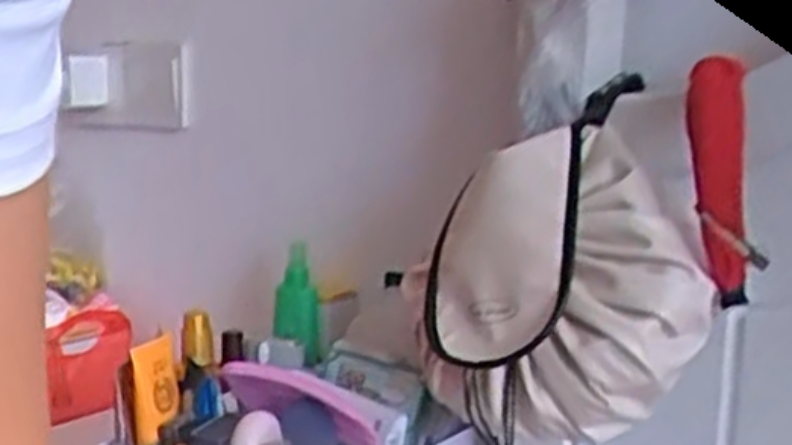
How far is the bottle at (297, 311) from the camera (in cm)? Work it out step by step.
Edges: (302, 241), (306, 366)
Real size ≈ 12.0 cm
Apparent size = √((306 - 302)² + (366 - 241)²) = 125 px
Focal length ≈ 1120 px
Depth = focal length × real size / apparent size = 1120 × 12.0 / 125 = 107.5 cm
